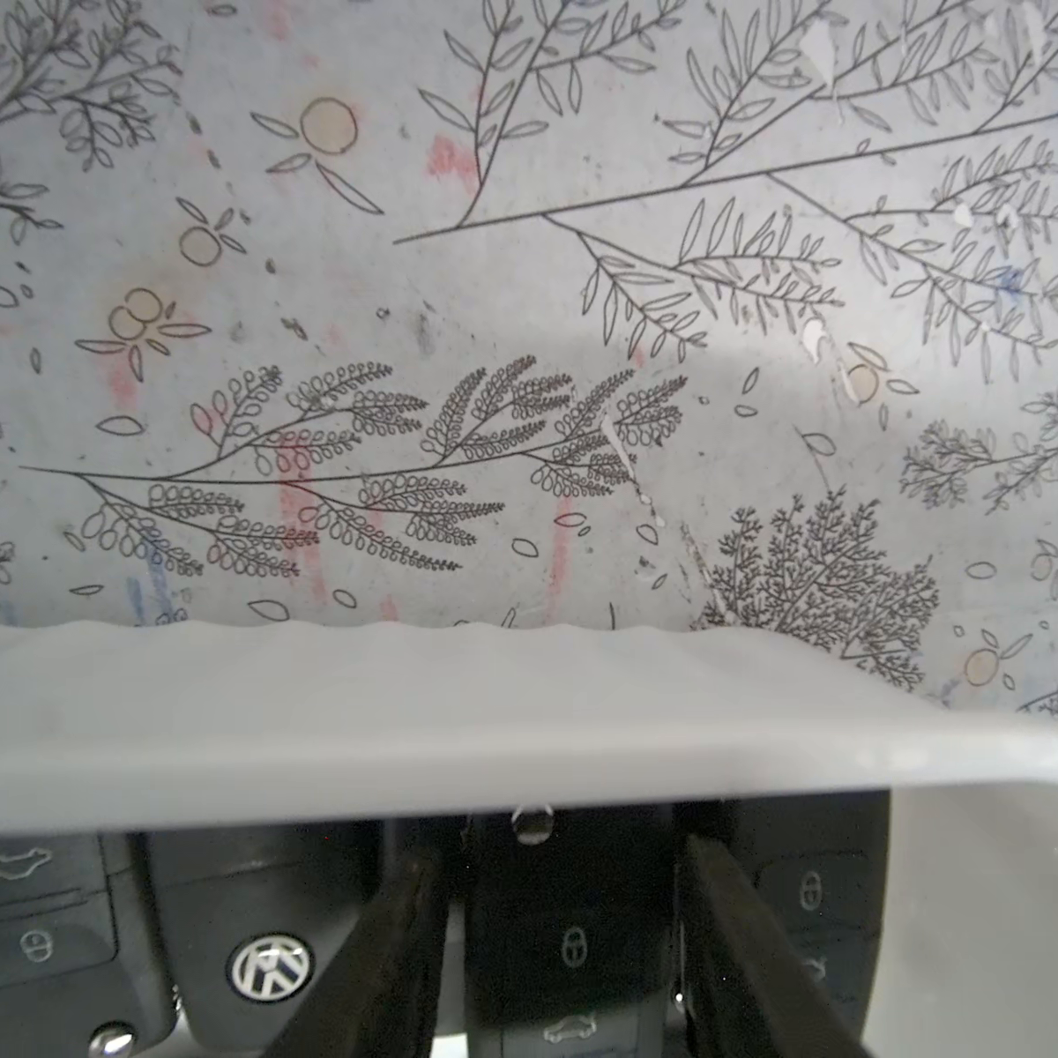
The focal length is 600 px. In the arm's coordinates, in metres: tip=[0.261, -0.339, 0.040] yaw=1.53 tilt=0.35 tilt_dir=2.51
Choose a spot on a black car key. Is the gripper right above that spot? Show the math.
Black car key: pixel (569, 944)
Going straight down, the gripper lands at: (555, 869)
Offset right in the image ≈ 0.001 m
Offset up in the image ≈ -0.006 m
Image right, in the arm's axes = (cos(yaw), sin(yaw)) = (cos(1.53), sin(1.53)) = (0.041, 0.999)
Image up, in the arm's axes = (-sin(yaw), cos(yaw)) = (-0.999, 0.041)
Move = offset right × image right + offset up × image up = 0.001 × (0.041, 0.999) + (-0.006) × (-0.999, 0.041) = (0.006, 0.001) m
Target = tip + move = (0.261, -0.339) + (0.006, 0.001) = (0.267, -0.338) m
Length of the move = √(0.006² + 0.001²) = 0.006 m
Lined up (within 0.02 m)? 0.006 < 0.02, so yes
